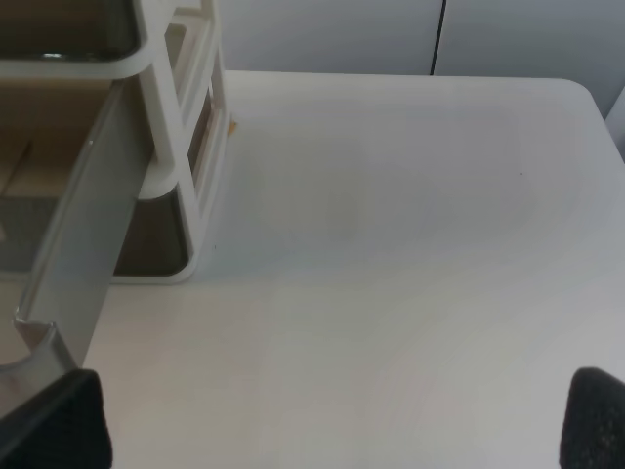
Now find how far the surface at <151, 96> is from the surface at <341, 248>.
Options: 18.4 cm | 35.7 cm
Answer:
18.4 cm
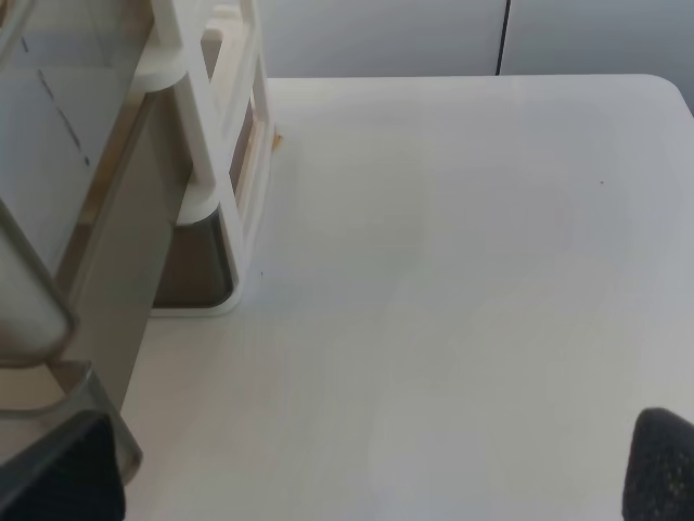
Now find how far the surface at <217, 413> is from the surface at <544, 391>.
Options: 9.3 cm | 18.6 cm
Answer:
18.6 cm
